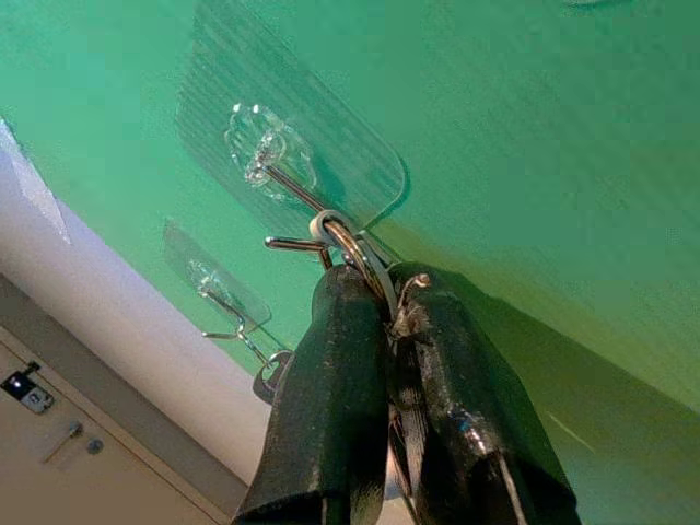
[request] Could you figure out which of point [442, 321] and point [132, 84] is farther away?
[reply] point [132, 84]
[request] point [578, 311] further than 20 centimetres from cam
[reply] no
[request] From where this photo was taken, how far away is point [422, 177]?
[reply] 9.1 centimetres
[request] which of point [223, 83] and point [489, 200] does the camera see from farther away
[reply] point [223, 83]
